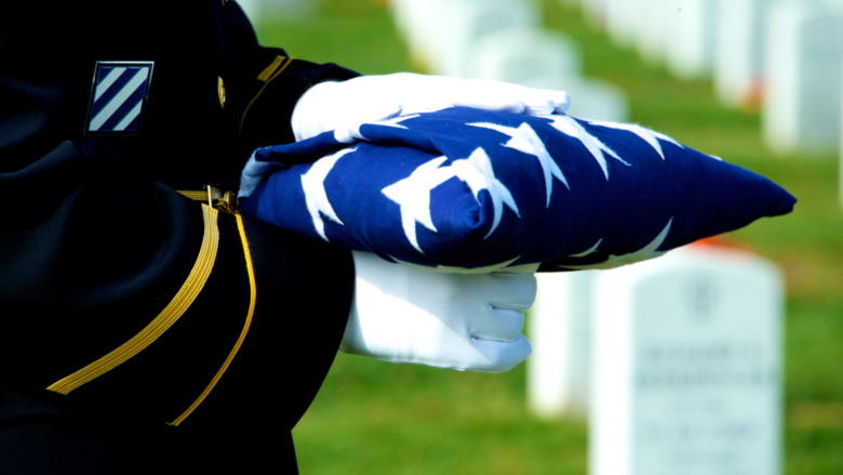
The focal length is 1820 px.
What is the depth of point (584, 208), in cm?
129.4
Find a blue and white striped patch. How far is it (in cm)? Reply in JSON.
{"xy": [118, 96], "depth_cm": 136.5}
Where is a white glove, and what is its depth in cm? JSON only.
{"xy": [411, 99], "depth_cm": 141.3}
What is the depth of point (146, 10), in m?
1.379
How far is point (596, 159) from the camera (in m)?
1.323
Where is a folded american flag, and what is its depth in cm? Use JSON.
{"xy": [504, 189], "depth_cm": 123.8}
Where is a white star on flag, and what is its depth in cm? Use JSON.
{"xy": [629, 256], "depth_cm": 139.4}
